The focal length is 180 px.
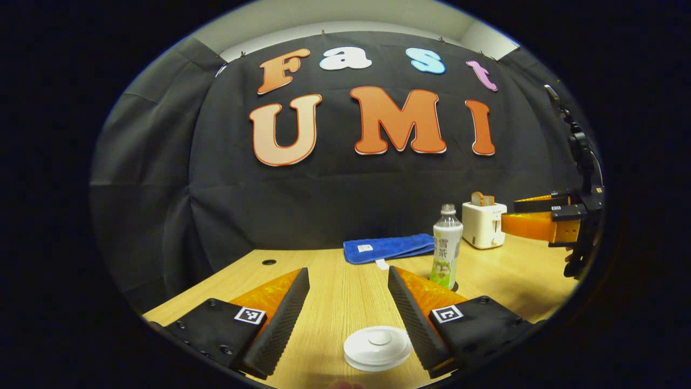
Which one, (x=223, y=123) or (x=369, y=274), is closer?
(x=369, y=274)

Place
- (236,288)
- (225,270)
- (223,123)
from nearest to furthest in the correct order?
(236,288) < (225,270) < (223,123)

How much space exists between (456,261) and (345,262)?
1.205 ft

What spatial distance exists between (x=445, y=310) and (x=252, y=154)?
0.728 meters

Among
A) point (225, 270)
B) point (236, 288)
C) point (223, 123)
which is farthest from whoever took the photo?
point (223, 123)

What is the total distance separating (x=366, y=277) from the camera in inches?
16.83

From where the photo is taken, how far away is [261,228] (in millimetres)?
639

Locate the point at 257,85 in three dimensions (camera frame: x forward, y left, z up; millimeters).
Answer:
(548, 402, 576)

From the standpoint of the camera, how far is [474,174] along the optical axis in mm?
542

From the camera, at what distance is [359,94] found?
561 millimetres

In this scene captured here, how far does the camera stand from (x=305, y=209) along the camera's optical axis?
0.641 m

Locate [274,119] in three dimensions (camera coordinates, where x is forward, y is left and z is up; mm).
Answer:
(579, 284, 349)

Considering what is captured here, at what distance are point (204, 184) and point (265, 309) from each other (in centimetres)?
73.8

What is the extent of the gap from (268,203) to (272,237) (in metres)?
0.164

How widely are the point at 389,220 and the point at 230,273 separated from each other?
602 millimetres

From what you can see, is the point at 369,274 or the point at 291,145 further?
the point at 291,145

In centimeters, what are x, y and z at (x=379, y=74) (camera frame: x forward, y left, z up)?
(55.6, -14.5, 60.4)

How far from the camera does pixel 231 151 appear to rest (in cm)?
57.6

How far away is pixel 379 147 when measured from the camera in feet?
1.928

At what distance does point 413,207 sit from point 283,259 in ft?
1.745

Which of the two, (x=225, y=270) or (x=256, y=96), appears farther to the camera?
(x=256, y=96)

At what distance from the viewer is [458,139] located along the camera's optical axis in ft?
1.779

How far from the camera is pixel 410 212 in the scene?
0.615 meters
